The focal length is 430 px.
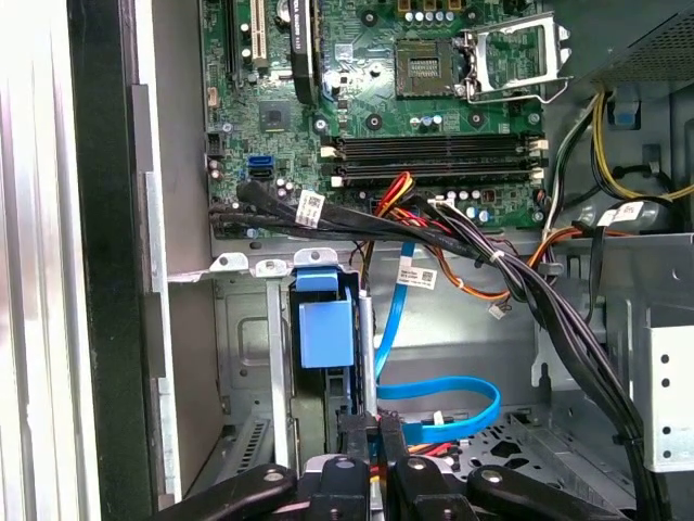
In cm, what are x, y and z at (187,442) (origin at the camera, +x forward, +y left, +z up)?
(23.1, 8.5, -9.6)

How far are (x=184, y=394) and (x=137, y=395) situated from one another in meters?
0.09

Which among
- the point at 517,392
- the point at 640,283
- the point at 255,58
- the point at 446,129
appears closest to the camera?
the point at 640,283

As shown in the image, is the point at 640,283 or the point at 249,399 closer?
the point at 640,283

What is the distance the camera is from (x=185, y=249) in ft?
0.82

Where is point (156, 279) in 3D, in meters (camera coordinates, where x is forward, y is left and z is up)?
(0.159, 0.070, -0.005)

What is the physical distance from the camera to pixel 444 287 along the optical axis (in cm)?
33.3

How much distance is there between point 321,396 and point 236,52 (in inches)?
9.73

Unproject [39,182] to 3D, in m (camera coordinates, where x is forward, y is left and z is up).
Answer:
(0.318, 0.228, 0.061)

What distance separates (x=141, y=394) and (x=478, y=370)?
0.26m

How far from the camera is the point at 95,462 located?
15.4 centimetres

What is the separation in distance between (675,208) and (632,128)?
2.71 inches

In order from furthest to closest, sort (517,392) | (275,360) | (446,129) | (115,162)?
(517,392) → (446,129) → (275,360) → (115,162)

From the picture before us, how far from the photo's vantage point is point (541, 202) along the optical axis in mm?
313

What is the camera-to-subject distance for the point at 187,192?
26.1cm

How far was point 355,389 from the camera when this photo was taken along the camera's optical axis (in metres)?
0.18

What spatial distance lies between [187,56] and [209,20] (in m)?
0.05

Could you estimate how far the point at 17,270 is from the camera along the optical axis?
320 millimetres

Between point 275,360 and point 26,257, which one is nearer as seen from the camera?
point 275,360

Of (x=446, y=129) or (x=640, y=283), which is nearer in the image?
(x=640, y=283)

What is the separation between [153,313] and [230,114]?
0.19 meters

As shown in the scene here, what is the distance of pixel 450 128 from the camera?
31.3cm

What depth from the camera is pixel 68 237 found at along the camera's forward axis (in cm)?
31.8
